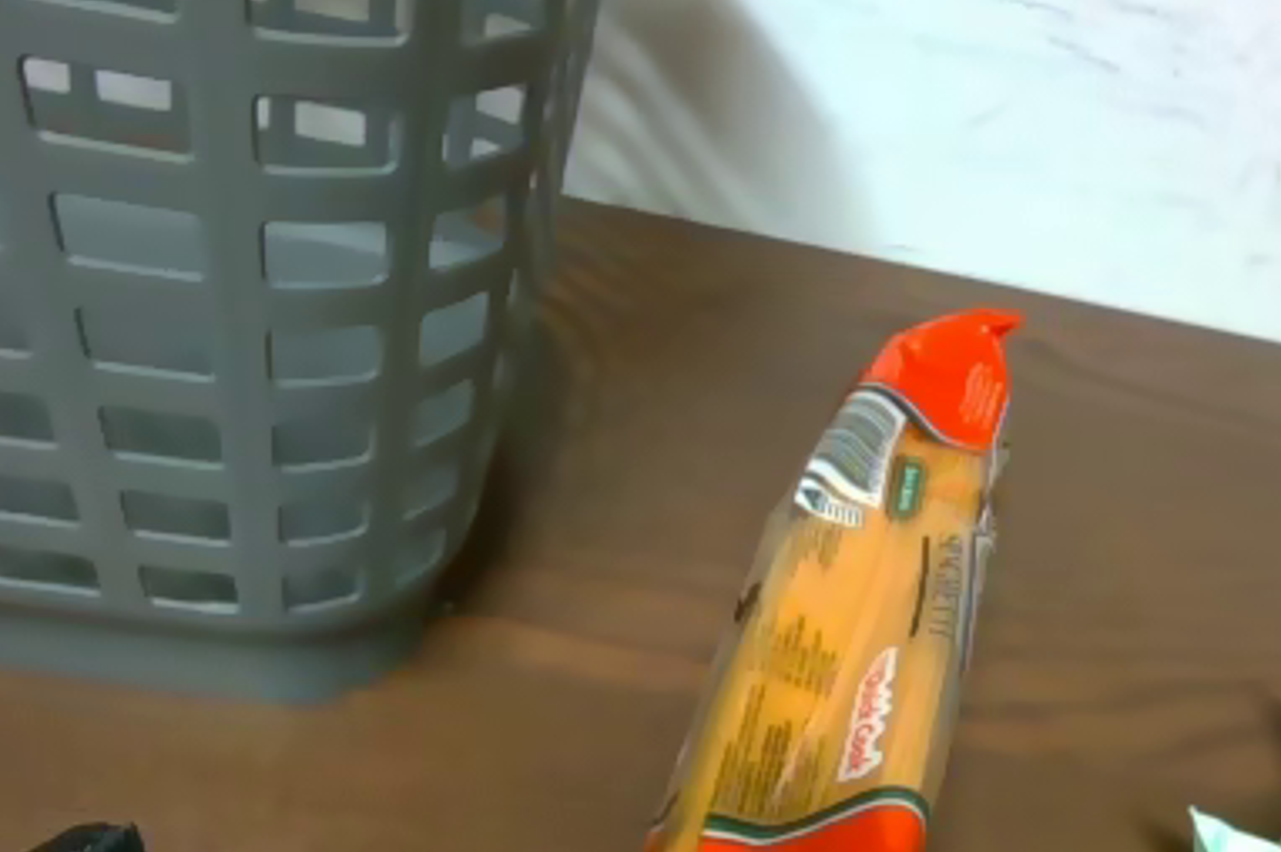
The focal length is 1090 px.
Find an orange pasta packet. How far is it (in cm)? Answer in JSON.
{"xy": [786, 843], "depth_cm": 22.7}
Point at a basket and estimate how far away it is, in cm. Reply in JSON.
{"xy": [115, 169], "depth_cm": 17.7}
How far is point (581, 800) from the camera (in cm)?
28.6
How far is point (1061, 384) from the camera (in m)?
0.53
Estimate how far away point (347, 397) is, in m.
0.22
